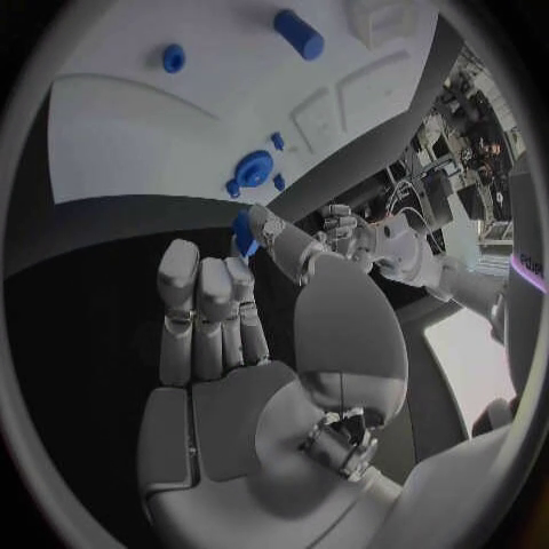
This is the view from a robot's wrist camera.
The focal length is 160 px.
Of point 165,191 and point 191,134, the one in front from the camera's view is point 191,134.
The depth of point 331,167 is 346 mm.
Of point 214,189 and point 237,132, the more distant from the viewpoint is point 214,189.
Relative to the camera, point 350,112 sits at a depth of 162 mm.
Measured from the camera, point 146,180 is 129 mm away.
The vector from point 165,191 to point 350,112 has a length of 274 mm.
